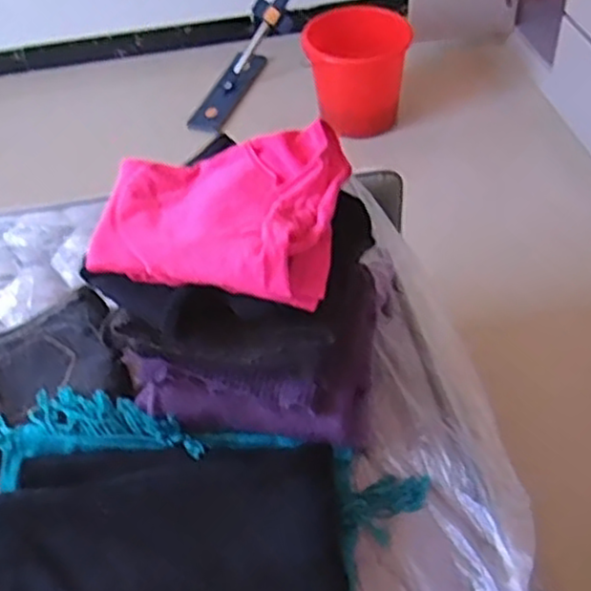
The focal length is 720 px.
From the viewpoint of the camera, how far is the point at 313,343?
0.719 metres

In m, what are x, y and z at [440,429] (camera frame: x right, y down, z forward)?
(0.163, 0.150, 0.803)

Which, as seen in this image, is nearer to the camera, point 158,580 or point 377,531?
point 158,580

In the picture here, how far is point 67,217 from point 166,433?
20.04 inches

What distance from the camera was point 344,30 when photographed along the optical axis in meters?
2.170

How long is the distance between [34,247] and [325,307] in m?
0.534

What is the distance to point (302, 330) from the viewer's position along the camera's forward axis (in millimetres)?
714

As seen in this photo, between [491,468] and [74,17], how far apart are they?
2.475 m

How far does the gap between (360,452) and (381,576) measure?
13.8 cm

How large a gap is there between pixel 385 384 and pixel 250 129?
5.958 ft

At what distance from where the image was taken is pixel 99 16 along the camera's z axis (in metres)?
2.699

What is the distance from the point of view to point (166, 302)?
72.2 centimetres

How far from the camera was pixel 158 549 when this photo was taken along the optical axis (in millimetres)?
646

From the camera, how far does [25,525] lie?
0.705 m

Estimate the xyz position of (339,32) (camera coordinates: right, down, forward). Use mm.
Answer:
(132, -787, 2168)

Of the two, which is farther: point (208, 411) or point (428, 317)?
point (428, 317)

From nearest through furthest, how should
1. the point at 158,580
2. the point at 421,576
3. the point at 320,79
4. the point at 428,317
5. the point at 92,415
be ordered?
the point at 158,580, the point at 421,576, the point at 92,415, the point at 428,317, the point at 320,79

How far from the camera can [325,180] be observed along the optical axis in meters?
0.695

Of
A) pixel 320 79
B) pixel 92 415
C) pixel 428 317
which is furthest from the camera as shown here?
pixel 320 79

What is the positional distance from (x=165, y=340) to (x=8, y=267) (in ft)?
1.377

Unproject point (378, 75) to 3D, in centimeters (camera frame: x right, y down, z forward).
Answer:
(26.3, -69.5, 228.5)

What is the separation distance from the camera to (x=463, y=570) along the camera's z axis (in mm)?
697

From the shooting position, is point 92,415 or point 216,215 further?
point 92,415
